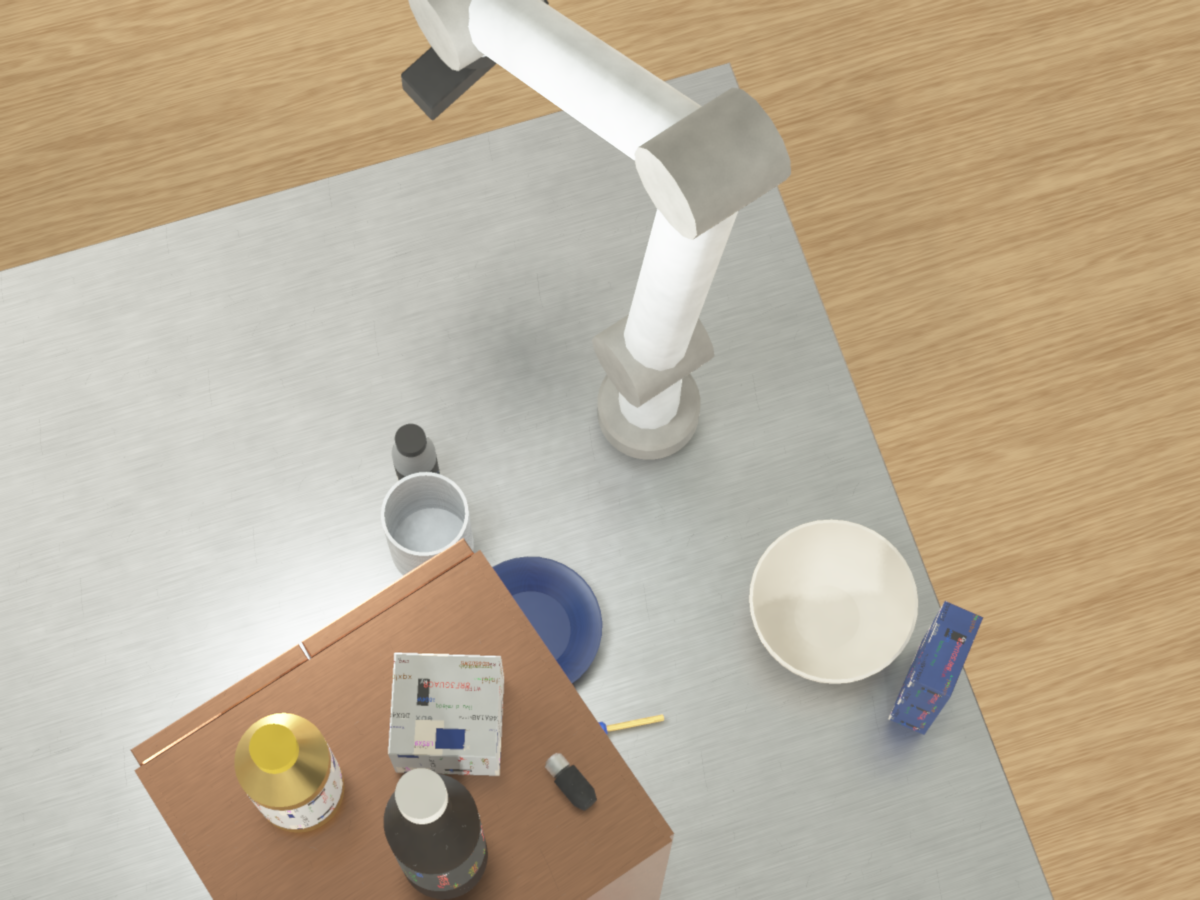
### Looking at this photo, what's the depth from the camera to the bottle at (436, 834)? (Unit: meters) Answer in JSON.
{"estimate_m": 1.35}

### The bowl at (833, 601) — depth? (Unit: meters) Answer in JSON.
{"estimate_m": 2.20}

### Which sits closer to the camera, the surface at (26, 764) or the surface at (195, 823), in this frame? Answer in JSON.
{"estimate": "surface at (195, 823)"}

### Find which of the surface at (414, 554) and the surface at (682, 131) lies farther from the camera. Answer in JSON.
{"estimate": "surface at (414, 554)"}

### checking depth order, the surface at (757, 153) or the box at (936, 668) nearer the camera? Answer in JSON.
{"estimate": "surface at (757, 153)"}

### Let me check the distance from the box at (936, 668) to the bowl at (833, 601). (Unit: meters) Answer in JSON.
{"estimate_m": 0.21}

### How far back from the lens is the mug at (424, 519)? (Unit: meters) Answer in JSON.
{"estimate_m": 2.23}

